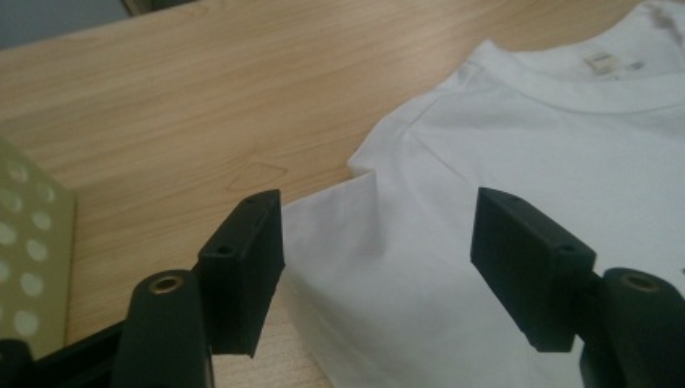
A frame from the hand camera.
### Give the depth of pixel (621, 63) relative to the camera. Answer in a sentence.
It's about 0.204 meters away.

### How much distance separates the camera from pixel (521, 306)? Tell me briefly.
0.078 meters or so.

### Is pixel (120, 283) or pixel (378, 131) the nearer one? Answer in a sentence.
It's pixel (120, 283).

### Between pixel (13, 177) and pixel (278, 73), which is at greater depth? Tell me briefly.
Probably pixel (278, 73).

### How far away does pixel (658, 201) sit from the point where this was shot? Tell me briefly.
Around 0.156 meters.

